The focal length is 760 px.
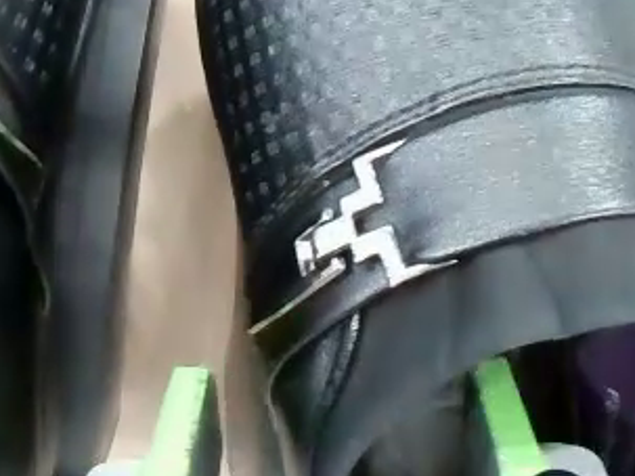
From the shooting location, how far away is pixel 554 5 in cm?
12.6

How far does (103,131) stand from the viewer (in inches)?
7.12

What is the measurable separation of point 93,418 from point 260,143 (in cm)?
10.2

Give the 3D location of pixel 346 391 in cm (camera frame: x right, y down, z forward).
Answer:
(0.5, 2.5, 12.1)

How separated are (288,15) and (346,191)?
0.038 m

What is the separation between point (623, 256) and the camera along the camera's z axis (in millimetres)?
107

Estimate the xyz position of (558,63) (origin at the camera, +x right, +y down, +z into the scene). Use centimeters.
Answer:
(4.1, -2.9, 12.1)

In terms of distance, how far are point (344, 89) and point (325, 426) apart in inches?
2.28

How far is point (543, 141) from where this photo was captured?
11.5 centimetres

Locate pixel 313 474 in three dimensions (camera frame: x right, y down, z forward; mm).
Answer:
(-1, 40, 125)

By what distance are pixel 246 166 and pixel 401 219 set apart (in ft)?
0.132

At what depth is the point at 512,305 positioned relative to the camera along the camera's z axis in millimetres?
107

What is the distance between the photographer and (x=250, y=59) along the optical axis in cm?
14.6

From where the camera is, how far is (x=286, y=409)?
0.436 ft

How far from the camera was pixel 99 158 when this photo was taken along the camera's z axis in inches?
7.15

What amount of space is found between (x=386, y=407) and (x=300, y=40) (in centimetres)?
6.8

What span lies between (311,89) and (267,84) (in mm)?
11

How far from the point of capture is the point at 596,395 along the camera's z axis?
132 mm
